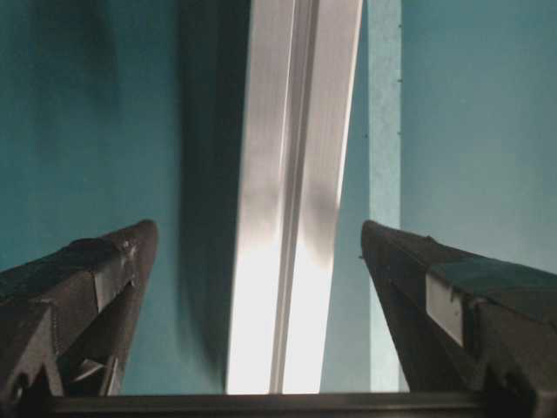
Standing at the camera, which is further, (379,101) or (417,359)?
(379,101)

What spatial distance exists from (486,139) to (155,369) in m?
0.166

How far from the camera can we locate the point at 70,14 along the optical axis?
0.206m

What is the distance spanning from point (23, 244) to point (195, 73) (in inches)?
3.95

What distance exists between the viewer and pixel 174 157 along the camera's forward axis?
0.712 ft

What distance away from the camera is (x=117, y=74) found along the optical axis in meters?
0.210

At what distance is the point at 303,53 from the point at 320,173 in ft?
0.119

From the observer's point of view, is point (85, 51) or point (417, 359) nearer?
point (417, 359)

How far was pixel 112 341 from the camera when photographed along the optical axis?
12.8cm

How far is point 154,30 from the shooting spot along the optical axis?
0.206 meters

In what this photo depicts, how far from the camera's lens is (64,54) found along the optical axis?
209mm

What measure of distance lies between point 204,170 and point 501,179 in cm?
11.6

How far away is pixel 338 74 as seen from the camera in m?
0.164

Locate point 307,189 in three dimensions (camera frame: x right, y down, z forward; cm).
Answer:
(1.2, -0.5, 17.2)

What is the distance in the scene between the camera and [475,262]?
10.9cm

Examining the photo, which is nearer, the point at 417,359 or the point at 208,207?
the point at 417,359

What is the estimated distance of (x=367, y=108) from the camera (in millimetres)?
209

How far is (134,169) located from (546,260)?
169 mm

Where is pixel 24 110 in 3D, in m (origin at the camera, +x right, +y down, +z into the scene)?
(-0.095, -0.037, 0.215)

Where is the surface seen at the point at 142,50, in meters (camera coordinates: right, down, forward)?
(-0.047, -0.058, 0.208)

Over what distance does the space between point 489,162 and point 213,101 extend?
0.109 metres
